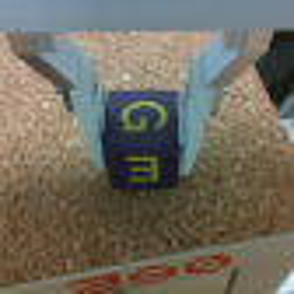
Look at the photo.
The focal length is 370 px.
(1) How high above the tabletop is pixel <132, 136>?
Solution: 0.030 m
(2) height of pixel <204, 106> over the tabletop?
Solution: 0.046 m
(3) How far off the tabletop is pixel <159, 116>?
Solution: 0.030 m
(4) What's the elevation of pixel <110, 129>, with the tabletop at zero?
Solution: 0.030 m
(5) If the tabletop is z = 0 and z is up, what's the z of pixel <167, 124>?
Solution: 0.030 m
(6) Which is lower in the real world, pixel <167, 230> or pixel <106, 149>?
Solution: pixel <167, 230>
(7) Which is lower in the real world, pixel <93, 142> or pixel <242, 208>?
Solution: pixel <242, 208>
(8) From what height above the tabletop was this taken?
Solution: 0.163 m
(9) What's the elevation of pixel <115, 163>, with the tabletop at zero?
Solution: 0.017 m
